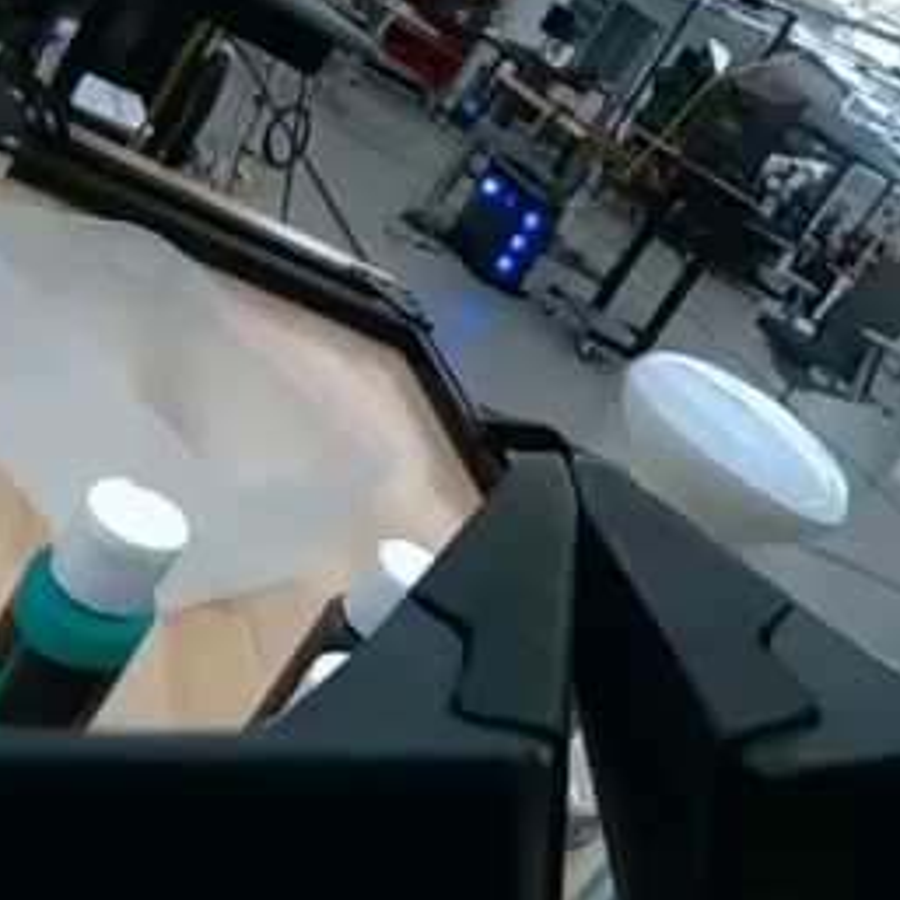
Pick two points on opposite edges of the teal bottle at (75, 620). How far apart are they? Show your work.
Physical size ≈ 3.1 cm
Edge pixels: (18, 587), (130, 653)
Size in pixels = √((130 - 18)² + (653 - 587)²) = 130 px
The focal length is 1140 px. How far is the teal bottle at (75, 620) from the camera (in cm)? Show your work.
Depth = focal length × physical size / size in pixels = 1140 × 3.1 / 130 = 27.2 cm
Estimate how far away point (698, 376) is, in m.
0.45
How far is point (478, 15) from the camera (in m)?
5.45
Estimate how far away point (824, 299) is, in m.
5.37
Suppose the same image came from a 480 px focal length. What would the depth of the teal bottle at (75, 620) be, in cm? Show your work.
Depth = focal length × physical size / size in pixels = 480 × 3.1 / 130 = 11.4 cm
